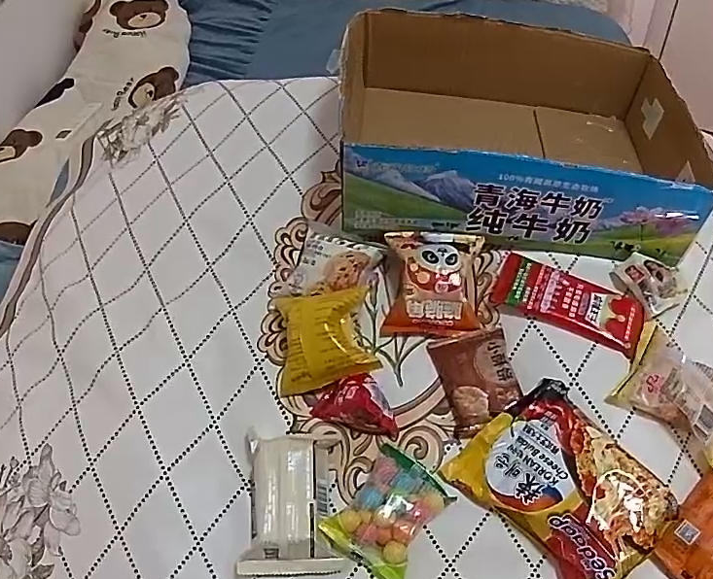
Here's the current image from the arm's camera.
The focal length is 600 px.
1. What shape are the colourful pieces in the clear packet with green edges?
They are round, like little balls.
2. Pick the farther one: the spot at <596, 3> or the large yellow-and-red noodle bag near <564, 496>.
spot at <596, 3>
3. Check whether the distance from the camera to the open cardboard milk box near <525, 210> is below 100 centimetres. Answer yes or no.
Yes
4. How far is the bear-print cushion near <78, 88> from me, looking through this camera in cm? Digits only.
123
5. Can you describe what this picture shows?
Assorted packaged snacks are spread out on a white patterned cloth in front of an empty, open cardboard box.
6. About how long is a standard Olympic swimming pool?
50 metres
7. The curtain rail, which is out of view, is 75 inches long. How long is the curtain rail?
The curtain rail is 75 inches long.
